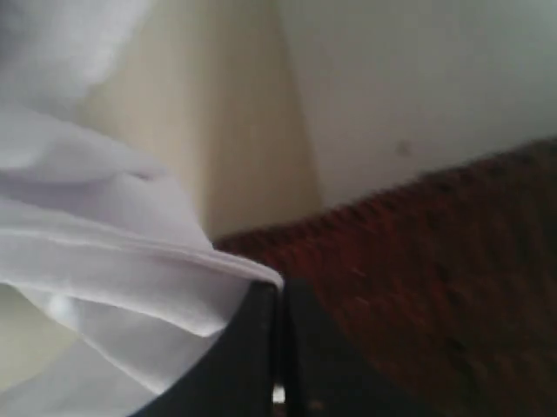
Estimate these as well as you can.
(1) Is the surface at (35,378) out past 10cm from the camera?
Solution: yep
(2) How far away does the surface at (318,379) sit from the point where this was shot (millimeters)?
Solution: 71mm
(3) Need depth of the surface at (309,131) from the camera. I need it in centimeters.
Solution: 57.5cm
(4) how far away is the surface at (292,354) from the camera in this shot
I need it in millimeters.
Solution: 86mm
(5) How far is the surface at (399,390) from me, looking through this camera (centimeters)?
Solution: 6.8cm
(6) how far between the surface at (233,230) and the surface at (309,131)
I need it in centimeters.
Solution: 21.5cm
